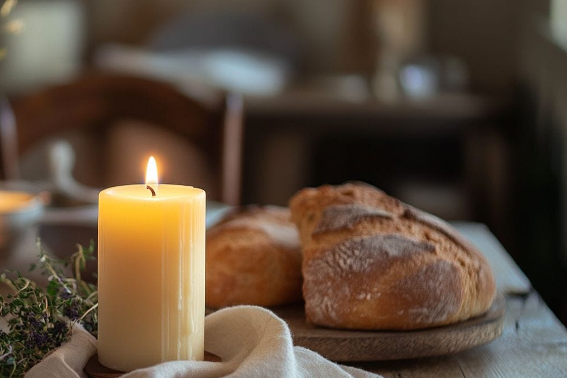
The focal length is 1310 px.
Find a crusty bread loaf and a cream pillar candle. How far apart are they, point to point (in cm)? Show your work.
Crusty bread loaf: at (385, 262), depth: about 102.2 cm
Cream pillar candle: at (151, 274), depth: about 90.5 cm
Difference in the image plane: about 18.2 cm
Depth difference = 102.2 - 90.5 = 11.7 cm
Distance = sqrt(difference in the image plane^2 + depth difference^2) = sqrt(18.2^2 + 11.7^2) = 21.6 cm
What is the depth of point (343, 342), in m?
1.00
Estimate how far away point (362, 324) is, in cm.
102.0
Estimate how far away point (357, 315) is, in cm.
101.8
